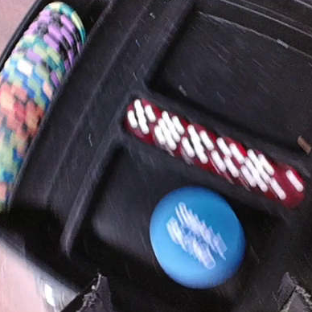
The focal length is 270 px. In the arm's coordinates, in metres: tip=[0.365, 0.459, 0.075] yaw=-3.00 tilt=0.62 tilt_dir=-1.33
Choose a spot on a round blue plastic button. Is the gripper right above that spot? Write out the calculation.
Round blue plastic button: at (197, 235)
Where the gripper would land: (201, 268)
Offset right in the picture ~ -0.002 m
Offset up in the picture ~ 0.017 m
Picture right, in the arm's axes = (cos(yaw), sin(yaw)) = (cos(-3.00), sin(-3.00)) = (-0.990, -0.141)
Picture up, in the arm's axes = (-sin(yaw), cos(yaw)) = (0.141, -0.990)
Move = offset right * picture right + offset up * picture up = -0.002 * (-0.990, -0.141) + 0.017 * (0.141, -0.990) = (0.004, -0.017) m
Goal = tip + move = (0.365, 0.459) + (0.004, -0.017) = (0.369, 0.442) m
Distance to move = sqrt(0.004**2 + (-0.017)**2) = 0.017 m
Lined up (within 0.02 m)? 0.017 < 0.02, so yes
